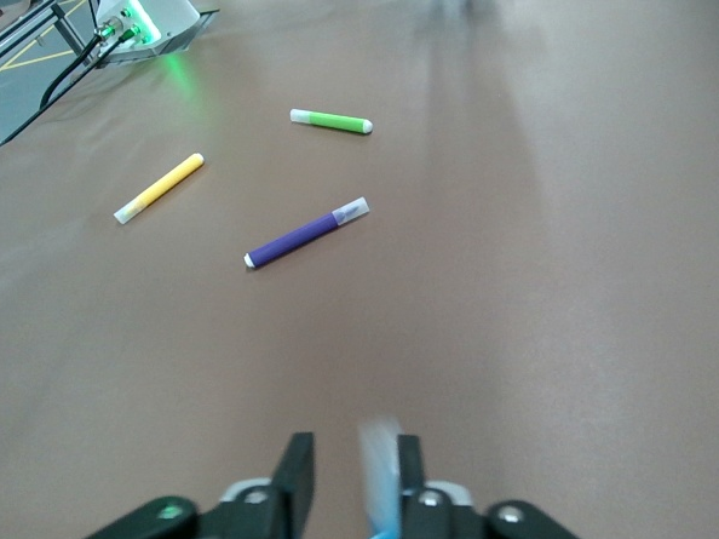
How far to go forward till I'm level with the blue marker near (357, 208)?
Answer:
12.5 in
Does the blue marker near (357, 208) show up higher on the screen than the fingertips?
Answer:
yes
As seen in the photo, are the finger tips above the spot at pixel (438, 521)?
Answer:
yes
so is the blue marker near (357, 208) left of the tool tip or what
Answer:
yes
